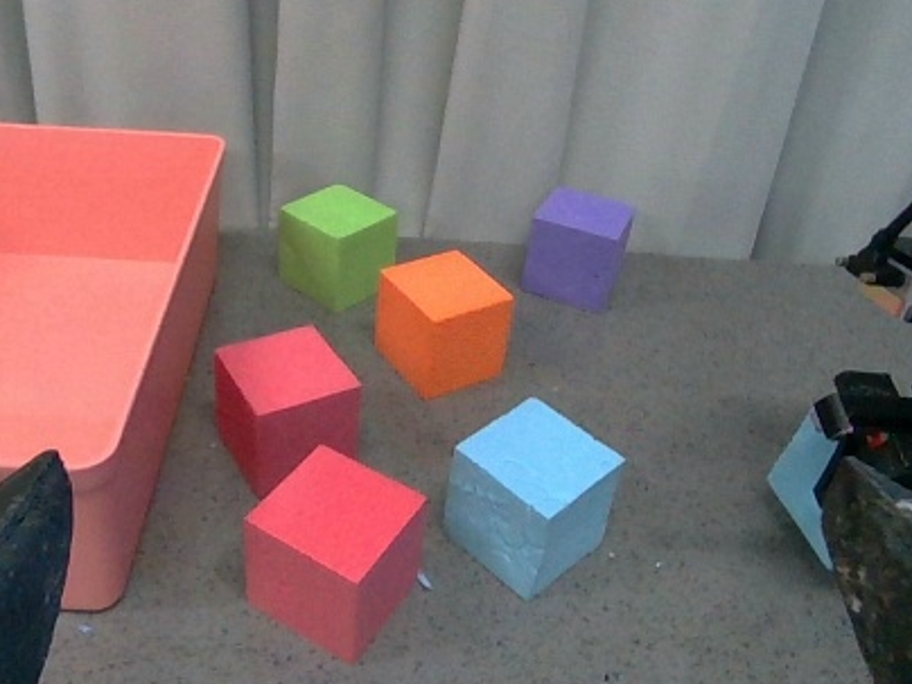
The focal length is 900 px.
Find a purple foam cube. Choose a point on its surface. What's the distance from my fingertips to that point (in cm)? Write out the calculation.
Where the fingertips would meet: at (449, 486), depth ≈ 10.2 cm
Purple foam cube: at (581, 229), depth ≈ 62.9 cm
Forward = object depth - fingertip depth = 62.9 - 10.2 = 52.7 cm
Right of the fingertips ≈ 14.6 cm
Down from the fingertips ≈ -8.4 cm
Total distance = sqrt(forward^2 + right^2 + down^2) = sqrt(52.7^2 + 14.6^2 + (-8.4)^2) = 55.3 cm
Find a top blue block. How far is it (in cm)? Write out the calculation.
Location: (547, 461)
Edge pixels: (496, 420), (585, 489)
Size in pixels = sqrt((585 - 496)^2 + (489 - 420)^2) = 113 px
True size ≈ 5.6 cm
Depth = focal length * true size / size in pixels = 900 * 5.6 / 113 = 44.6 cm
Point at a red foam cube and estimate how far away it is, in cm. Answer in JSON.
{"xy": [285, 393], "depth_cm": 45.9}
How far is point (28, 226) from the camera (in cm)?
65.7
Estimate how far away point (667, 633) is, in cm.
42.2
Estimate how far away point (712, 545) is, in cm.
47.0
